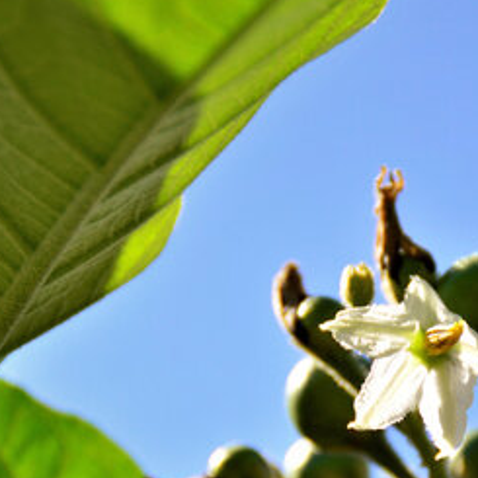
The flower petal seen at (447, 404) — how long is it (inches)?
In the real world, the longest dimension of the flower petal seen at (447, 404) is about 0.4 in.

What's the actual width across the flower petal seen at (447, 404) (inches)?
The flower petal seen at (447, 404) is roughly 0.2 in across.

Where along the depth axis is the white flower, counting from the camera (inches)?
Along the camera's viewing axis, the white flower is 8.9 in out.

